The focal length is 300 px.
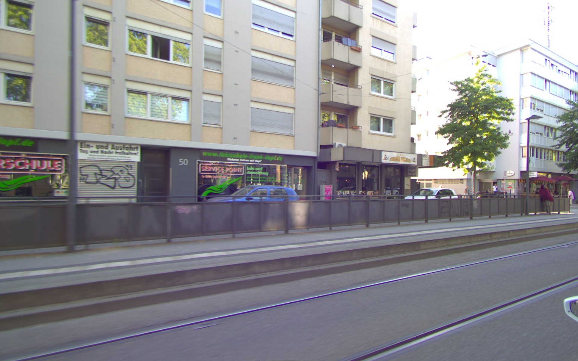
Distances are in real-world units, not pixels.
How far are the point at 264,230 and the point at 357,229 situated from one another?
8.49ft

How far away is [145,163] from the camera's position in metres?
15.1

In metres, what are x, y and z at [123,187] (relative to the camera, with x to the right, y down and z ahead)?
(-7.78, 0.20, 13.72)

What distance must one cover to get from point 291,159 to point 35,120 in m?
12.1

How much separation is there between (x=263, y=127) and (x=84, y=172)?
8.94 metres

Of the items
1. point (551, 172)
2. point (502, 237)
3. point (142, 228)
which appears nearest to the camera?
point (142, 228)

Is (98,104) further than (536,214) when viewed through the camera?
Yes

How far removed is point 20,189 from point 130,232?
11.1m

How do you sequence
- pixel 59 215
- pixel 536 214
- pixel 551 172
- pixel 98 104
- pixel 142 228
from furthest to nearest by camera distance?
pixel 551 172, pixel 98 104, pixel 536 214, pixel 142 228, pixel 59 215

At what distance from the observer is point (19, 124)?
11.8 m

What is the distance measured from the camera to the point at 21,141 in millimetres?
11859

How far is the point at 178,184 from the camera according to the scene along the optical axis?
1488 centimetres

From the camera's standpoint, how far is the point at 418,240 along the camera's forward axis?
6621 millimetres

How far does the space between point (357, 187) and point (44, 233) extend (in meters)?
17.9

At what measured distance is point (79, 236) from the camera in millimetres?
5418

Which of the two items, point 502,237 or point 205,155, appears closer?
point 502,237

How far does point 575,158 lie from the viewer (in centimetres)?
3214

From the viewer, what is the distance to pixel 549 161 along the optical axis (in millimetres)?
37125

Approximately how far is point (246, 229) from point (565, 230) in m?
11.0

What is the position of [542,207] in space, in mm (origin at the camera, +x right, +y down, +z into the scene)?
(12865, 1227, 15184)

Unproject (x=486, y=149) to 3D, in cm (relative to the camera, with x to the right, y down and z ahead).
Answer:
(1271, -211, 1926)

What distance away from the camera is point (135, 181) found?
13955 mm

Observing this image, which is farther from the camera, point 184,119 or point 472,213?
point 184,119
